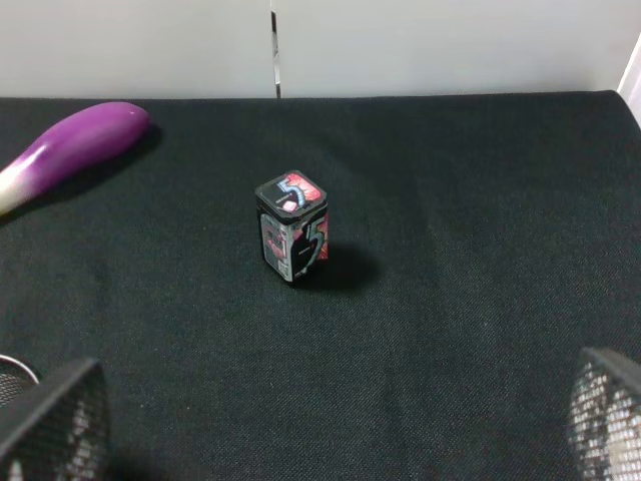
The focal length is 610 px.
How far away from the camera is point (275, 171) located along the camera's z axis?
58.4 cm

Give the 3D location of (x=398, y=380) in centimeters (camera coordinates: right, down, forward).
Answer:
(5.3, 9.7, 42.5)

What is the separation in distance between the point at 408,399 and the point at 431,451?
0.038m

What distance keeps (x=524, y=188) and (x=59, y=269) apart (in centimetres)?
41.1

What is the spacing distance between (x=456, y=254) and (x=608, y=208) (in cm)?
15.4

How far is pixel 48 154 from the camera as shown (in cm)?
54.2

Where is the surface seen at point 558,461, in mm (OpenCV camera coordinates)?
(147, 137, 385)

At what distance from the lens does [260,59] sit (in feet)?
2.172

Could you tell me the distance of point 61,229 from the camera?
1.726 ft

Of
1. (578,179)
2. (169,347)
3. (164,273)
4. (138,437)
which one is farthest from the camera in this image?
(578,179)

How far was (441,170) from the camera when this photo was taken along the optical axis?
58.5 centimetres

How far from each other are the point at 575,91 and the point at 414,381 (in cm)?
43.3

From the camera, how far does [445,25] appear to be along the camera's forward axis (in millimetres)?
640

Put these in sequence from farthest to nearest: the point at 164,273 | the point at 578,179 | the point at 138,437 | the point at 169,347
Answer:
the point at 578,179, the point at 164,273, the point at 169,347, the point at 138,437

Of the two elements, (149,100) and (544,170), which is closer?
(544,170)

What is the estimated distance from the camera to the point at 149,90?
2.246 ft

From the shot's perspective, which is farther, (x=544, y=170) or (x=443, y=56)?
(x=443, y=56)

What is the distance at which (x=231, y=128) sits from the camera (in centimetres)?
63.0

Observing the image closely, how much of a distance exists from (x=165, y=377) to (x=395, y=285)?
0.612 feet

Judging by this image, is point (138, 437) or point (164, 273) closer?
point (138, 437)

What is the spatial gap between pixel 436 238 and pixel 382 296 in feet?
0.266

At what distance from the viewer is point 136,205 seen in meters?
0.548

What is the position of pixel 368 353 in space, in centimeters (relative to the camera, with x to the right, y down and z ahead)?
(3.3, 8.1, 44.0)
